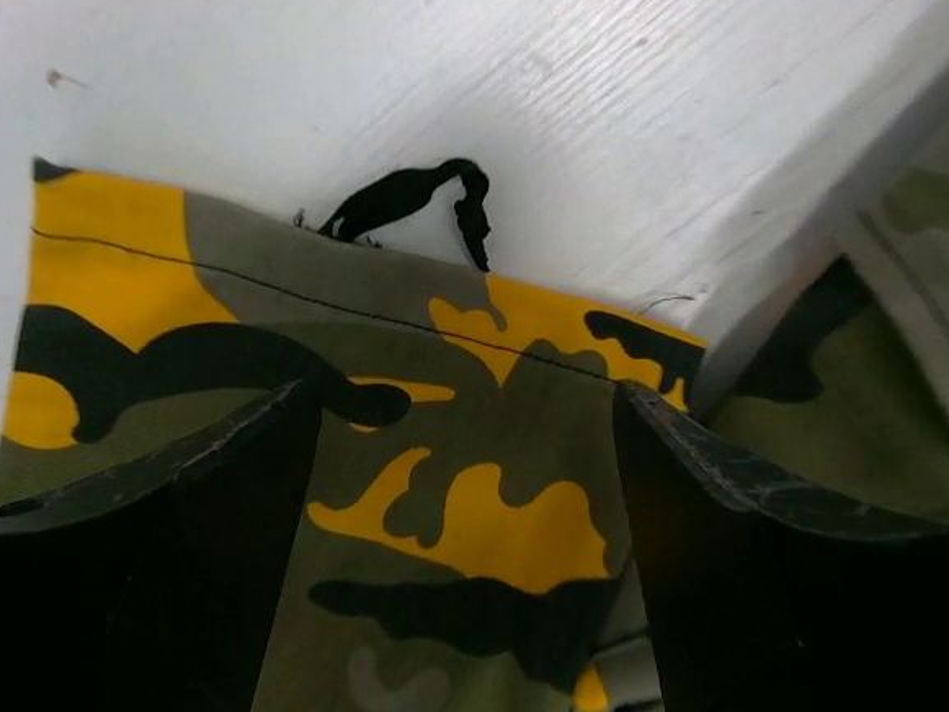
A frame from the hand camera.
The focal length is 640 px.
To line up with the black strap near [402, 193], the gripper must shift left.
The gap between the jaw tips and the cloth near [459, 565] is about 5 cm.
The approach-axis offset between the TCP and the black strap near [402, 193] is 5 cm.
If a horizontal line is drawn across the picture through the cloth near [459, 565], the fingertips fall above it.
